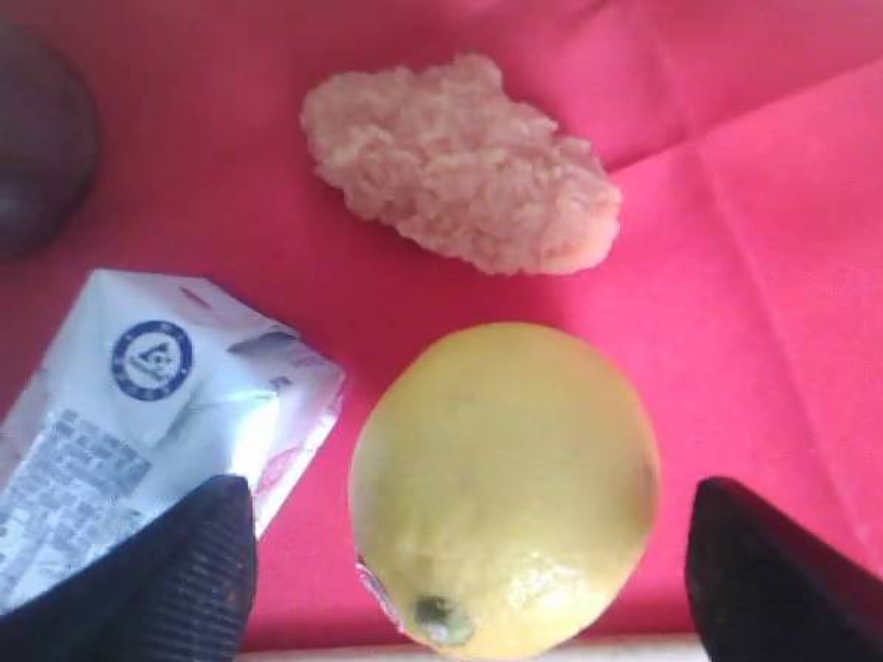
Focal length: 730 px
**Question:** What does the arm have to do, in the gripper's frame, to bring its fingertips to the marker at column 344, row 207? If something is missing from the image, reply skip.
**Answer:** skip

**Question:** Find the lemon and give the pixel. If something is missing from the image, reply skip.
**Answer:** column 501, row 488

